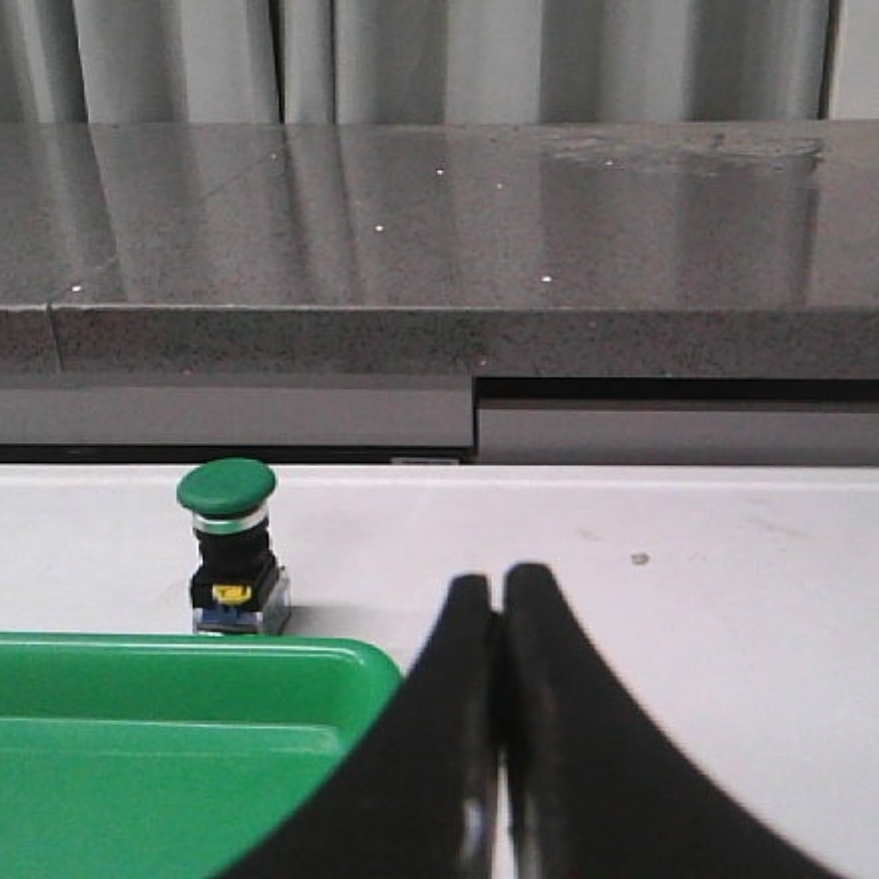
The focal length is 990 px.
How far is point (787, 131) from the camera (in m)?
0.959
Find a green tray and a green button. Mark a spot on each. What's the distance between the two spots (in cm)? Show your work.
Green tray: at (19, 753), depth ~ 36.2 cm
Green button: at (223, 488), depth ~ 39.0 cm
Difference across the image ~ 11.4 cm
Depth difference = 39.0 - 36.2 = 2.8 cm
Distance = sqrt(difference across the image**2 + depth difference**2) = sqrt(11.4**2 + 2.8**2) = 11.7 cm
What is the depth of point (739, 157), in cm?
86.7
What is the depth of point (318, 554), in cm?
48.1
